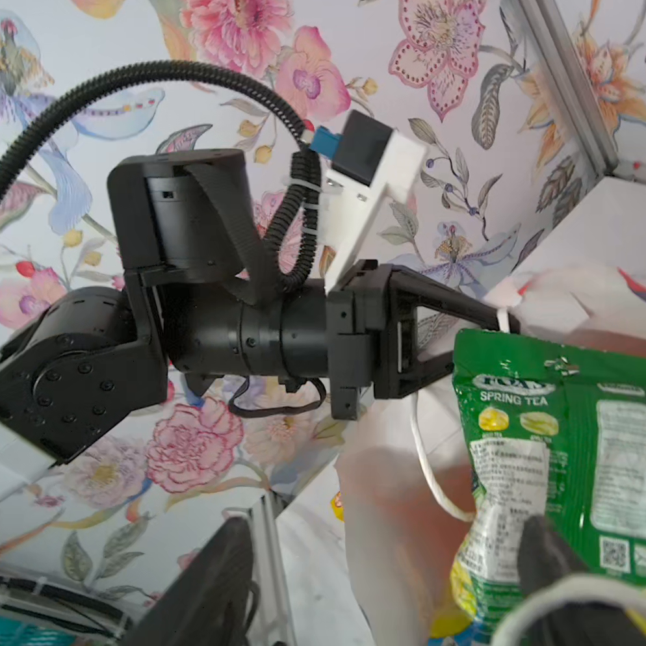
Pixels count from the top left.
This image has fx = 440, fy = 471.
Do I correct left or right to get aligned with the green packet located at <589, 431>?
Right.
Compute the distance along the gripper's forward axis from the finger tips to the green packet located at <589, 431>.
Approx. 2.1in.
